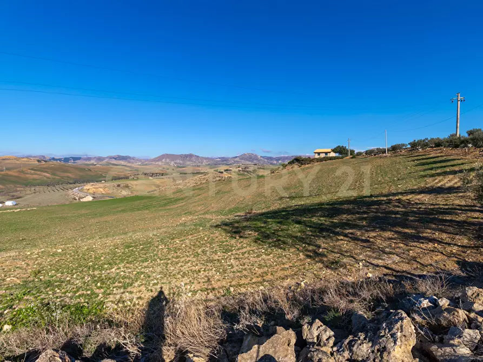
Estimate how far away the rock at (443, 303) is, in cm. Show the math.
Edge pixels: (435, 302), (450, 302)
Actual size ≈ 27.7 cm
Size in pixels = 450 − 435 = 15 px
Focal length ≈ 220 px
Distance from the camera = focal length × actual size ÷ size in pixels = 220 × 27.7 ÷ 15 = 406.3 cm
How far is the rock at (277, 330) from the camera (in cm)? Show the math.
Edge pixels: (268, 333), (286, 329)
Actual size ≈ 36.2 cm
Size in pixels = √((286 − 268)² + (333 − 329)²) = 18 px
Distance from the camera = focal length × actual size ÷ size in pixels = 220 × 36.2 ÷ 18 = 442.4 cm
